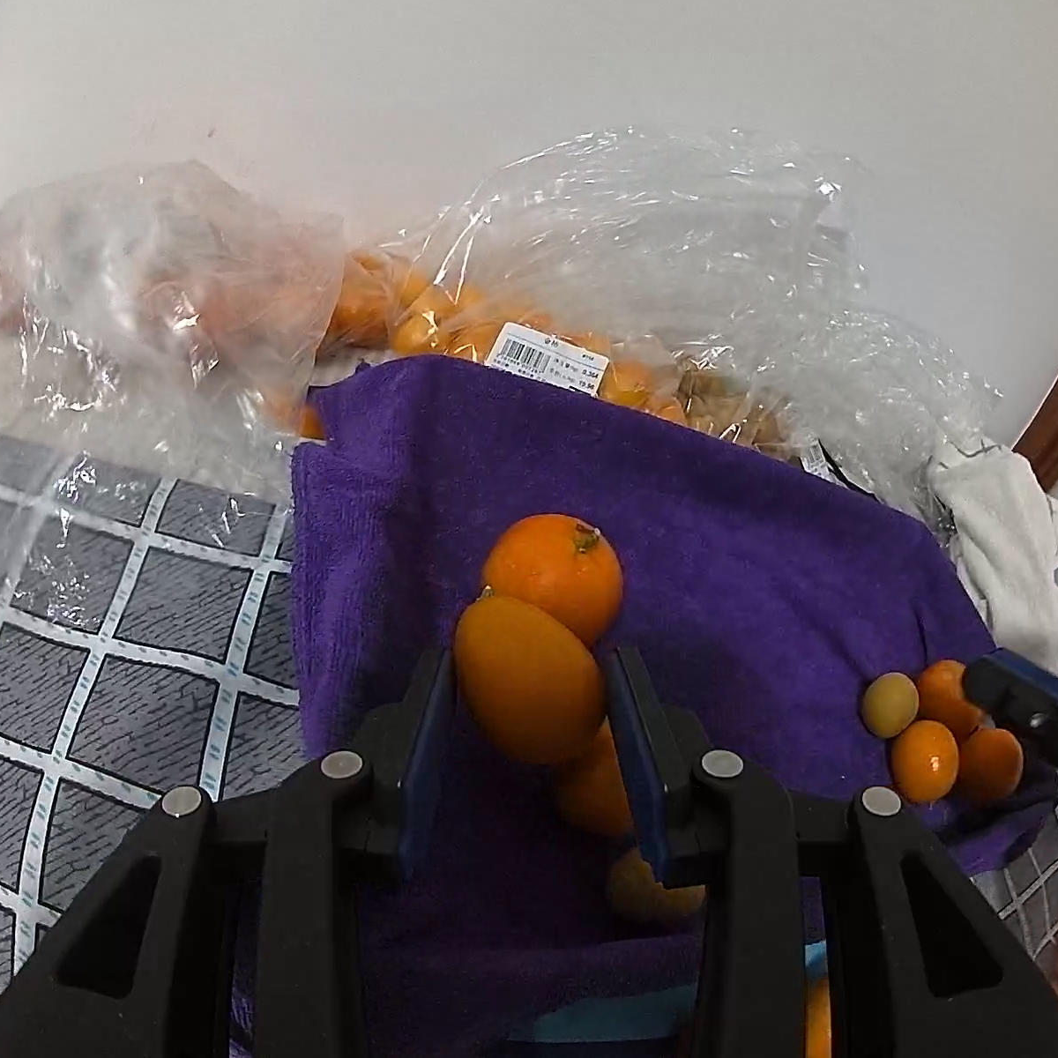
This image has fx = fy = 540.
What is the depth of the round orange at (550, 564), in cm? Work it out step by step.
Actual span: about 4.1 cm
Opposite edges: (500, 537), (620, 603)
Span in the image = sqrt((620 - 500)^2 + (603 - 537)^2) = 137 px
Distance from the camera = focal length * actual span / span in the image = 540 * 4.1 / 137 = 16.2 cm
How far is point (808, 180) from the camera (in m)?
0.280
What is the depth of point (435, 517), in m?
0.180
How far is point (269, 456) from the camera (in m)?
0.172
